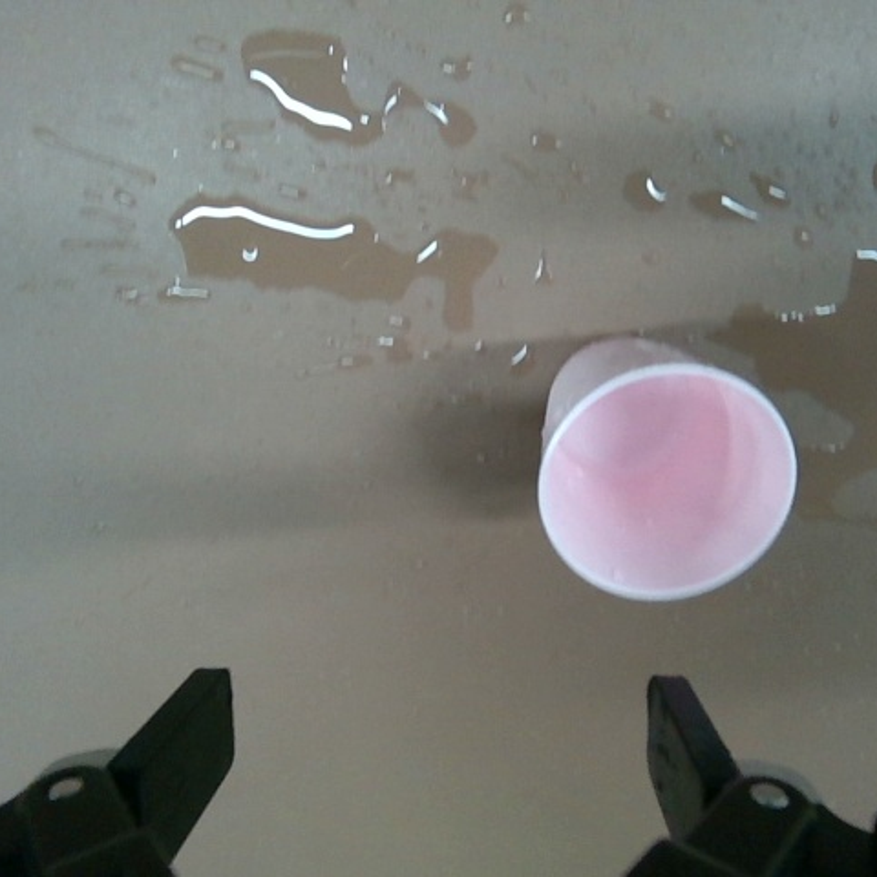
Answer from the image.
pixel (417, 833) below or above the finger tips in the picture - Below.
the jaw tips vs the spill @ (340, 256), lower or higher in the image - Lower.
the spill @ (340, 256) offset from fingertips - Left by 4.5 centimetres, then up by 12.5 centimetres, then forward by 11.5 centimetres.
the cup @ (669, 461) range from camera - 28.3 centimetres.
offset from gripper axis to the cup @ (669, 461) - Right by 8.3 centimetres, then up by 4.6 centimetres.
